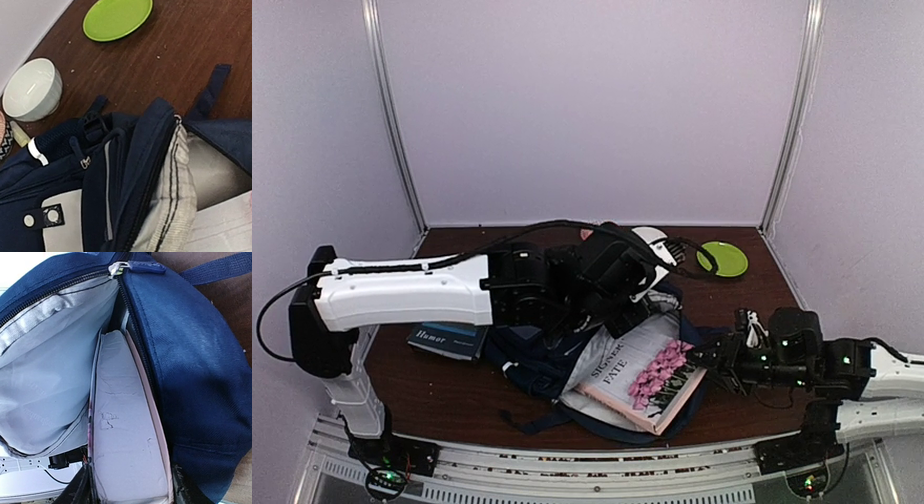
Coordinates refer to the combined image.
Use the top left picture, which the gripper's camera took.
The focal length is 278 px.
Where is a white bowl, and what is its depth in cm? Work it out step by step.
Position in the image: (33, 88)
Opposite edges: (19, 121), (49, 60)
Size in pixels = sqrt((49 - 19)**2 + (121 - 60)**2) = 68 px
True size ~ 11.8 cm
Depth = focal length * true size / size in pixels = 278 * 11.8 / 68 = 48.2 cm
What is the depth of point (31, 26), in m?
0.632
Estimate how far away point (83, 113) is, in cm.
47.1
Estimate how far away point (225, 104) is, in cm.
36.1
